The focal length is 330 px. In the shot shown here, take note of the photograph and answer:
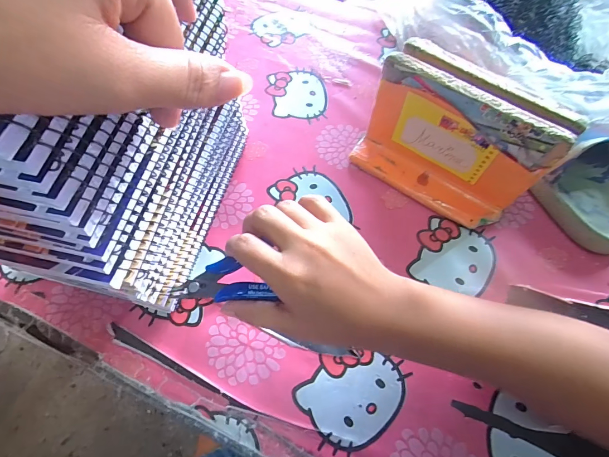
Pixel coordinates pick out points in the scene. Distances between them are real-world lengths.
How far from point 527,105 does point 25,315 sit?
1.486 feet

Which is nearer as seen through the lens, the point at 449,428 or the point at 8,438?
the point at 449,428

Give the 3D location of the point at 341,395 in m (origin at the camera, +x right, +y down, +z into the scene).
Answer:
(0.029, 0.134, 0.263)

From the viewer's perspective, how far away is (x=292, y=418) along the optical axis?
0.26 m

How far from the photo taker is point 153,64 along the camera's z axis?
10.9 cm

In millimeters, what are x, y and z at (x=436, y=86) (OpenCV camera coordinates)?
(109, -117, 271)

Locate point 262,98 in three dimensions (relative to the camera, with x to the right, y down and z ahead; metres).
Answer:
(-0.051, -0.159, 0.405)

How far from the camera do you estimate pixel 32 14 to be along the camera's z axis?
3.28 inches

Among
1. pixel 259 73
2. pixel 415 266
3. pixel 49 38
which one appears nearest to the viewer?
pixel 49 38

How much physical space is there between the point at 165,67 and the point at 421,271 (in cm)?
26.9

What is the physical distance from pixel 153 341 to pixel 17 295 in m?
0.14

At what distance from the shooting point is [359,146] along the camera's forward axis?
1.177ft

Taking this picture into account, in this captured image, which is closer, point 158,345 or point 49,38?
point 49,38

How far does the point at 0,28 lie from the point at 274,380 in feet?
0.85

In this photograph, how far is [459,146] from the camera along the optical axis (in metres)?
0.30

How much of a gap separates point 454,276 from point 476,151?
0.11 metres

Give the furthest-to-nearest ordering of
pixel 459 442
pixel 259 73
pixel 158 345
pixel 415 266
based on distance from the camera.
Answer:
pixel 259 73 > pixel 415 266 > pixel 158 345 > pixel 459 442

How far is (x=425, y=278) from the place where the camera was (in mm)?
306

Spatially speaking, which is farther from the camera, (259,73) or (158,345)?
(259,73)

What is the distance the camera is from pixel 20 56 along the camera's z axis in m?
0.09

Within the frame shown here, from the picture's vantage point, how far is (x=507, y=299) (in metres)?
0.30

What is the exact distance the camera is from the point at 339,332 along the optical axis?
0.692 ft
